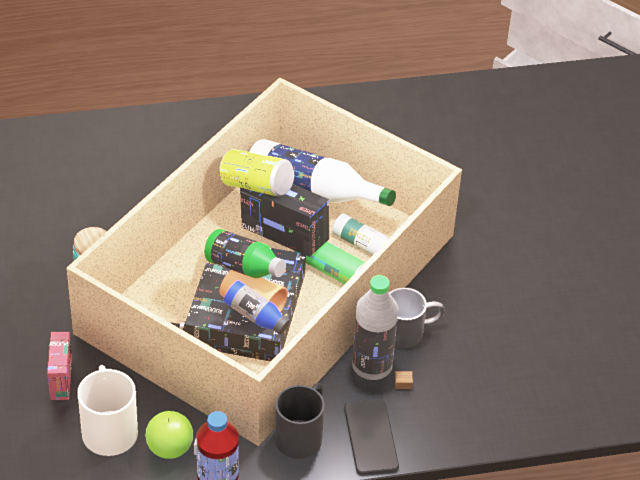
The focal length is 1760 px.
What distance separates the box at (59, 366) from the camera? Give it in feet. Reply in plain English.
Around 9.5 ft.
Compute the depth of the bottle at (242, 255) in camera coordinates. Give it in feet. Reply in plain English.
9.6 ft.
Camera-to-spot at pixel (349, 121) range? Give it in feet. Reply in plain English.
The spot at pixel (349, 121) sits about 10.5 ft away.
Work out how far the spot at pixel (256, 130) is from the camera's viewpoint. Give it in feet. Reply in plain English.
I'd estimate 10.7 ft.
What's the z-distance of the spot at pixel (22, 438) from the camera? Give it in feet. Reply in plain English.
9.5 ft from the camera.
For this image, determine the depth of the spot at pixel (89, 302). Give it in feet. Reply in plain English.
Depth: 9.7 ft.
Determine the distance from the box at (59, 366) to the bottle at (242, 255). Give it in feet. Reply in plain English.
Straight line: 1.2 ft.
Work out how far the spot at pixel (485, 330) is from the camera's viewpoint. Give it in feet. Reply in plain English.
10.1 ft from the camera.
